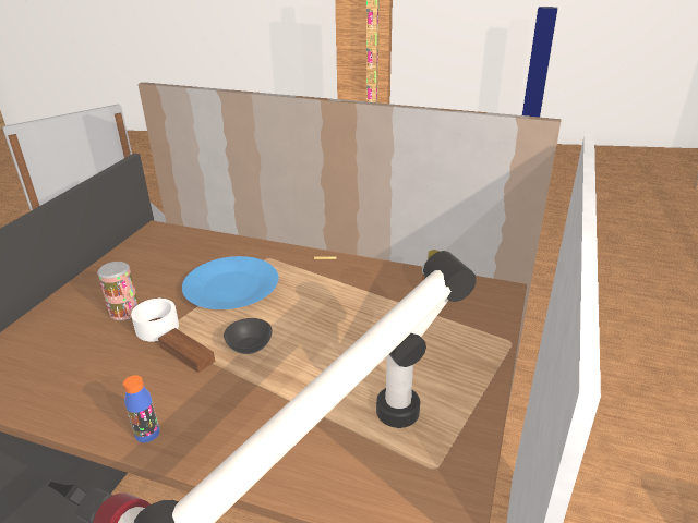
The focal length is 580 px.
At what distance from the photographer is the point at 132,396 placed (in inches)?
37.80

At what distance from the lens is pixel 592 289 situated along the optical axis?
73.1 cm

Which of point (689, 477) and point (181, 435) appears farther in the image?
point (689, 477)

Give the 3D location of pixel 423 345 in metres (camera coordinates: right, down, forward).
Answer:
(0.122, 0.138, 0.949)

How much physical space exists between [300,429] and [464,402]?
442 millimetres

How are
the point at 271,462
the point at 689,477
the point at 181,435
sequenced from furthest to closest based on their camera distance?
the point at 689,477 → the point at 181,435 → the point at 271,462

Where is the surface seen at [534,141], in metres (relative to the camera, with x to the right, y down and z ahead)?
(0.422, -0.274, 1.317)

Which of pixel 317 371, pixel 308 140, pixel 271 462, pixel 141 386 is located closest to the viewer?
pixel 271 462

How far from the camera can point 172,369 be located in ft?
3.831

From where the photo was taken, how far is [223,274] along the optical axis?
4.770 ft

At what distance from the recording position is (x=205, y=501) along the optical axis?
660 millimetres

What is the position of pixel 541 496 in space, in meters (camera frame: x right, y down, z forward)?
(0.259, 0.316, 0.779)

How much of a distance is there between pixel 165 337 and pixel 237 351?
164mm

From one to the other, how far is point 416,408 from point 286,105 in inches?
33.37

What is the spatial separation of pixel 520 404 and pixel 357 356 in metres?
1.422

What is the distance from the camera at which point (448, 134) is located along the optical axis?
1.376m

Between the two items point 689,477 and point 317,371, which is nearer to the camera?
point 317,371

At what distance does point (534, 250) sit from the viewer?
4.767 feet

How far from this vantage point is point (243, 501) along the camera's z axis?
91.2 cm

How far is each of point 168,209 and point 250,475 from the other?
125.9 cm

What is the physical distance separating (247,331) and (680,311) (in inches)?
80.95

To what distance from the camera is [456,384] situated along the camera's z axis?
1.119m
